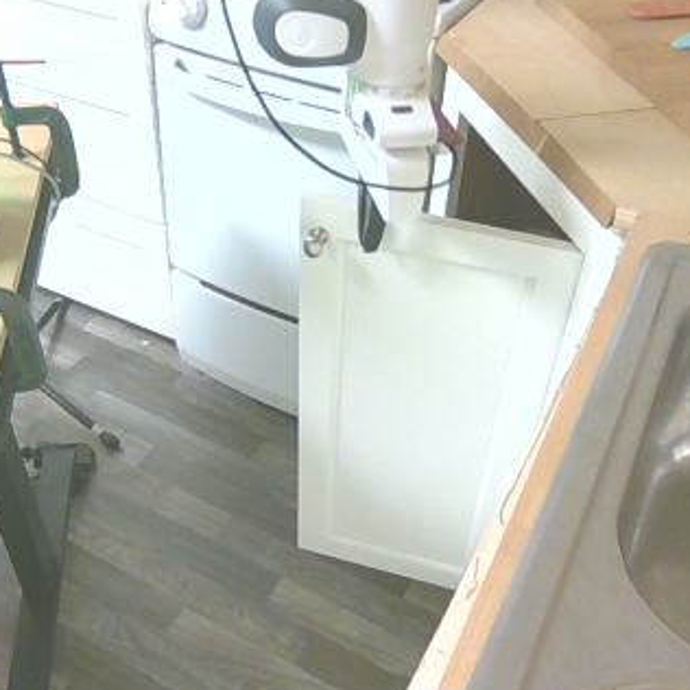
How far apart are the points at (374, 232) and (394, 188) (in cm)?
14.2
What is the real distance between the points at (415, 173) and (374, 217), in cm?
13.0
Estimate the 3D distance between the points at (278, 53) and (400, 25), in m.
0.118
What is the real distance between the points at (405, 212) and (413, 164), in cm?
5.1
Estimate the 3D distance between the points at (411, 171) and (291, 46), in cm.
16.6
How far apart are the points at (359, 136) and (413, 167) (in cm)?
12.0
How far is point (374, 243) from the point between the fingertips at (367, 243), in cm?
1.2
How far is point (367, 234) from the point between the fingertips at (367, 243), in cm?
2.5
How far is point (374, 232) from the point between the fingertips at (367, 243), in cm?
2.7
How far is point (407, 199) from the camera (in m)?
0.855
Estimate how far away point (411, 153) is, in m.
0.841
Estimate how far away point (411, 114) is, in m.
0.840
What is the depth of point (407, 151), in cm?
84.0
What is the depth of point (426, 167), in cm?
84.5
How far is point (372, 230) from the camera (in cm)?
97.8
